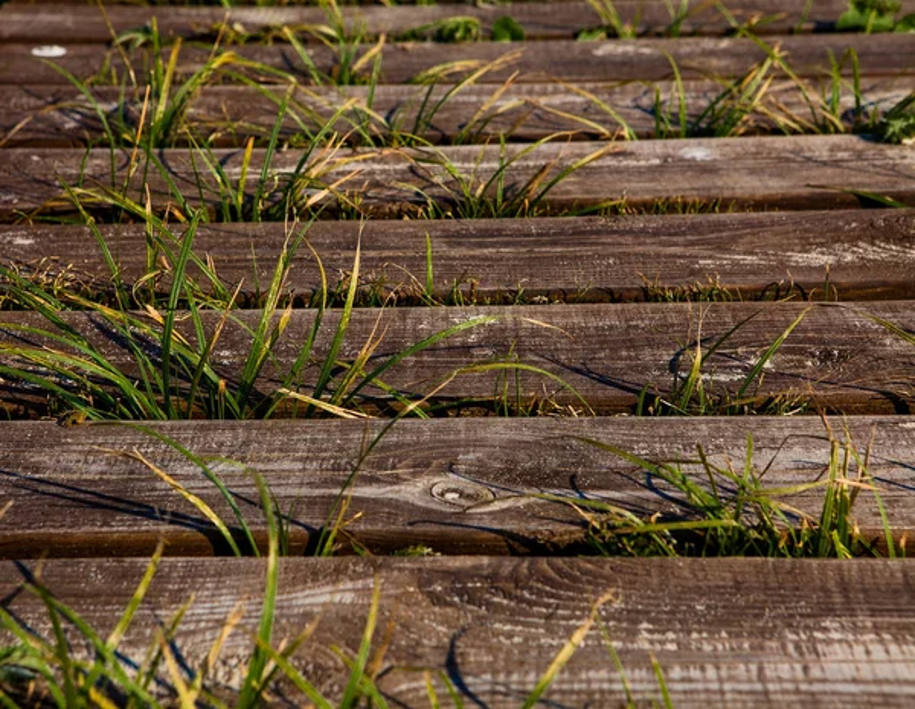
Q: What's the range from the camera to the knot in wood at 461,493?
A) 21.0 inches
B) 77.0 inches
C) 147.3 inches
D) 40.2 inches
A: D
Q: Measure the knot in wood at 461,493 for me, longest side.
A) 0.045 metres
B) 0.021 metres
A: A
